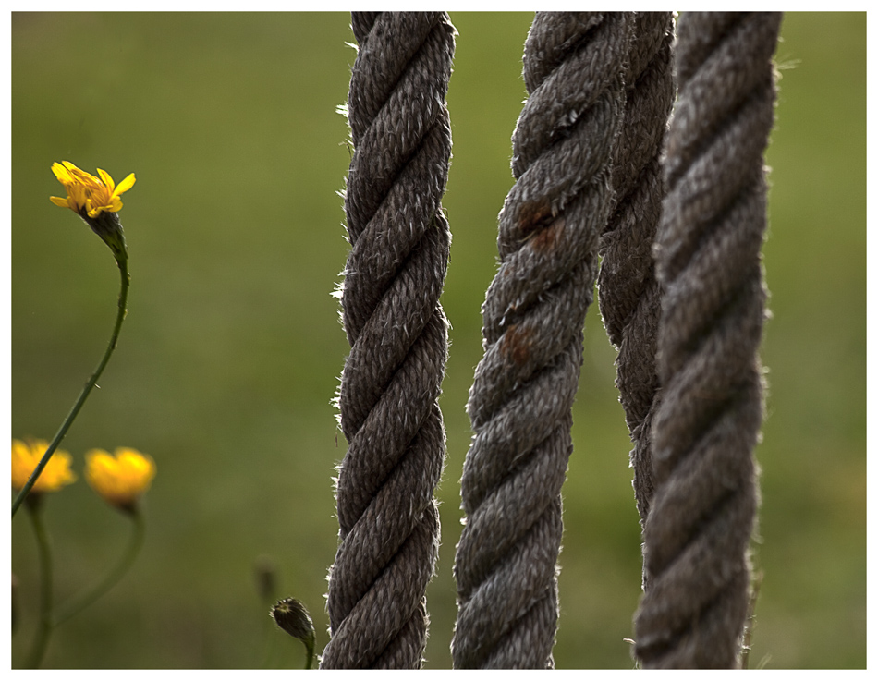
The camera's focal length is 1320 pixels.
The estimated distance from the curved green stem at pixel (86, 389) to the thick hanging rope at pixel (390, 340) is 9.8 cm.
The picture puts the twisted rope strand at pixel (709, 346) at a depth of 31.2 cm.
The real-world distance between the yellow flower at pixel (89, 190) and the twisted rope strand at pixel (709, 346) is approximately 19.9 cm.
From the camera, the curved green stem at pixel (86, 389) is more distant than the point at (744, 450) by 8.1 cm.
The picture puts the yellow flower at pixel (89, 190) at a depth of 40.3 cm.
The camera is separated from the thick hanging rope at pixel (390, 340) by 36.2 cm.
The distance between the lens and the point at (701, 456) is 31.3 cm.
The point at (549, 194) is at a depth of 34.3 cm.
